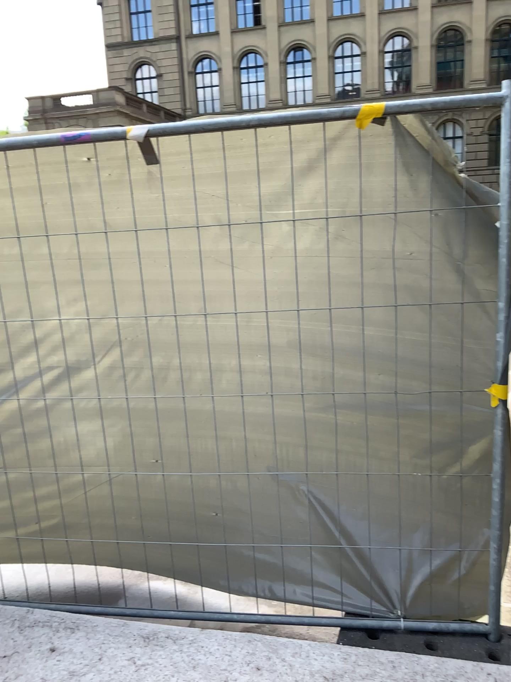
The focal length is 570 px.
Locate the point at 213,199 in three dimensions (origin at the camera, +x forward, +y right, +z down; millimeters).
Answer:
(1992, -153, -488)

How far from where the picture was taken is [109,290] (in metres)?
2.28

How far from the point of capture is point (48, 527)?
2.70 m

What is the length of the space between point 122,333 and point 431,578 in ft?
5.07

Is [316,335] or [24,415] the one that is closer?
[316,335]

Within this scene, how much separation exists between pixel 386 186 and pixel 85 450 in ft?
5.71

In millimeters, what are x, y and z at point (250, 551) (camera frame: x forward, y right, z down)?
(2379, -27, 890)

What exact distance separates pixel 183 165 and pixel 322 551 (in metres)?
1.59

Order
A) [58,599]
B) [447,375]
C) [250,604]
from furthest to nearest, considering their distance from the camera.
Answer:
1. [58,599]
2. [250,604]
3. [447,375]

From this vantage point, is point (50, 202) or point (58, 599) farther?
point (58, 599)

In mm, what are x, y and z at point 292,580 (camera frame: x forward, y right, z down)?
(2344, 150, 998)

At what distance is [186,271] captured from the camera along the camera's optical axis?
2172mm

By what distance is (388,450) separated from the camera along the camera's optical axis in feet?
7.21

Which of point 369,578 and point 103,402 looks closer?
point 369,578

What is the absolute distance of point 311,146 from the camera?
1.81m

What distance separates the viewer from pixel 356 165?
1.82 metres

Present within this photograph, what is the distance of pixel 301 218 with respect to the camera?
6.43 feet

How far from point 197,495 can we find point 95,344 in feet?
2.67

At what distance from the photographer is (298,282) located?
2080 millimetres

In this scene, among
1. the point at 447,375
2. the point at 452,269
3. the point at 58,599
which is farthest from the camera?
the point at 58,599

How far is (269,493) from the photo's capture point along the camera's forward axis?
8.04 ft

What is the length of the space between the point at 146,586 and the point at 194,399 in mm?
834

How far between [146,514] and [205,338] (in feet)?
3.02
